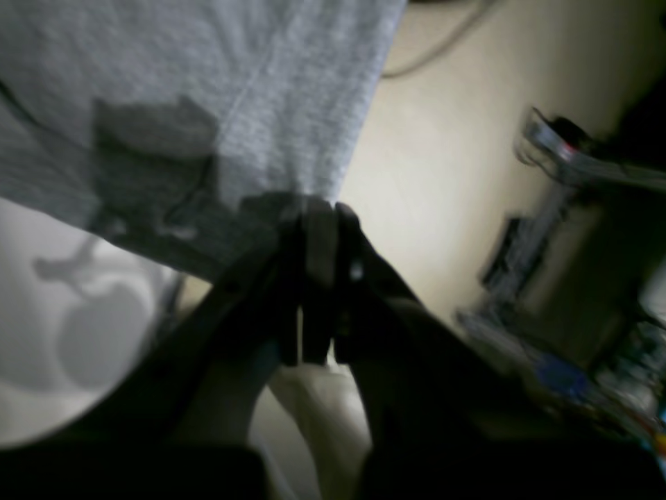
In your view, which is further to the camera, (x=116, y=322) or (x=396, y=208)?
(x=396, y=208)

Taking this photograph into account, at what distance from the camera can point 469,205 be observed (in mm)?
1577

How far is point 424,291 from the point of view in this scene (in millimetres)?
1668

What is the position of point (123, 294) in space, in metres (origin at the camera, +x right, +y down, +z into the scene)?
(-0.140, 0.030, 0.243)

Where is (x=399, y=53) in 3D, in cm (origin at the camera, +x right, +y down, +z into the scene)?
(20.1, -59.6, 116.4)

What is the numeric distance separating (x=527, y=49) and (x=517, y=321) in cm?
134.4

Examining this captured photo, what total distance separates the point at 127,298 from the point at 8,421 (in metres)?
0.117

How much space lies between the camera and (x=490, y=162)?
5.028ft

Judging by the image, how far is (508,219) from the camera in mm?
1724

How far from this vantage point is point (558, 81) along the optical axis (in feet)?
5.023

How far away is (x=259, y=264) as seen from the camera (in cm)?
9.3

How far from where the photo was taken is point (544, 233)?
6.208ft

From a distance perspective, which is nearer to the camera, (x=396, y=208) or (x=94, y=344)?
(x=94, y=344)

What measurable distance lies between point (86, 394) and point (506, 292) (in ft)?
6.553

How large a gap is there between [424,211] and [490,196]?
1.114 ft

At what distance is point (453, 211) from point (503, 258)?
1.515 ft

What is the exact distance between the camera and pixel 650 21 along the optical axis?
164.2 centimetres

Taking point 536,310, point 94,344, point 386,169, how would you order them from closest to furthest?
point 94,344 < point 386,169 < point 536,310

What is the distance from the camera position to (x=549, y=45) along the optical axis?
1.436 metres

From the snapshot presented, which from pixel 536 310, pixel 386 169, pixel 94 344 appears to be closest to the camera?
pixel 94 344

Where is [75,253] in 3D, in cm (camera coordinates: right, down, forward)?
(-15.6, 0.2, 21.8)

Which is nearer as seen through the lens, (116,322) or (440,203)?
(116,322)

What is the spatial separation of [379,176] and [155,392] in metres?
1.291
